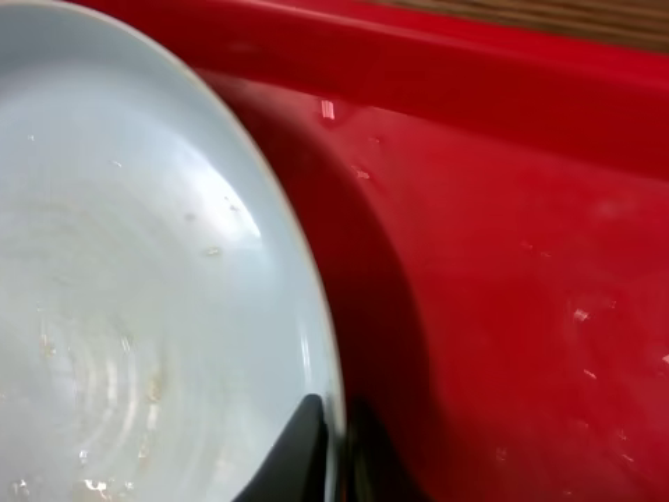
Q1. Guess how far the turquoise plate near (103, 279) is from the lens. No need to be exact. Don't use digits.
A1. Twelve centimetres

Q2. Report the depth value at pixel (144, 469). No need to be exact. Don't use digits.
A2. Twelve centimetres

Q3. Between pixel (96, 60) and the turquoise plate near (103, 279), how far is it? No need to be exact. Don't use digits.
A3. Six centimetres

